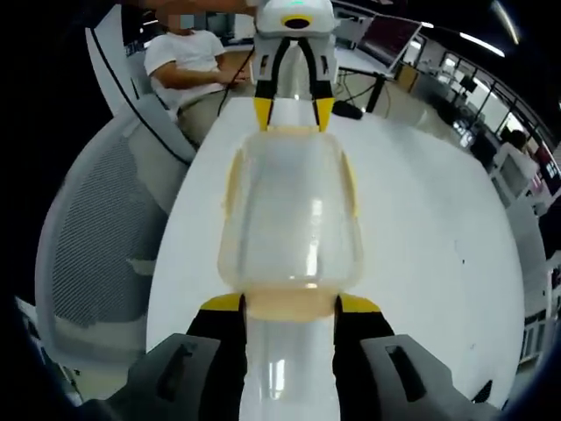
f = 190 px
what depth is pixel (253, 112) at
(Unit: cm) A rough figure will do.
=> Approx. 43cm.
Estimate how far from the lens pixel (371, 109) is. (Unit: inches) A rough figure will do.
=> Approx. 27in.
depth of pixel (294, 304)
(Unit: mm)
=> Approx. 111mm.
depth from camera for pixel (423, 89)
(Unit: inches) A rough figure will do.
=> Approx. 110in.
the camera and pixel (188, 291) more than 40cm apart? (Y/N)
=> N.
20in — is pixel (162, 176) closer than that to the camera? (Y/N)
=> Y.
